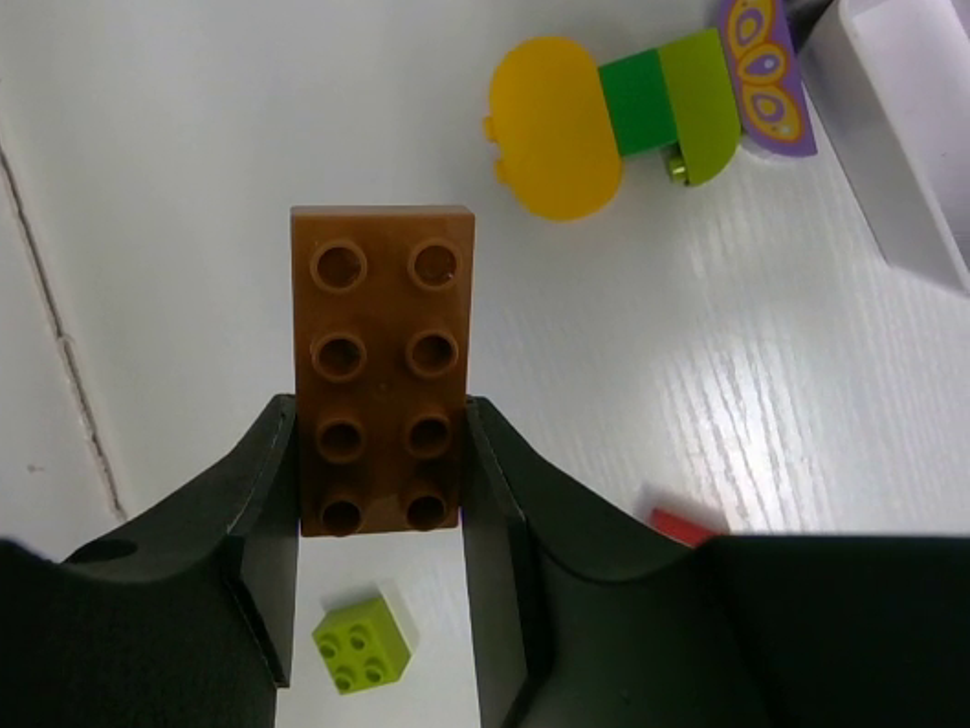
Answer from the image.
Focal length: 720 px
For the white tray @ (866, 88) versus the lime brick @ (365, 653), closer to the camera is the white tray.
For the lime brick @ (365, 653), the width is 3.5 cm.
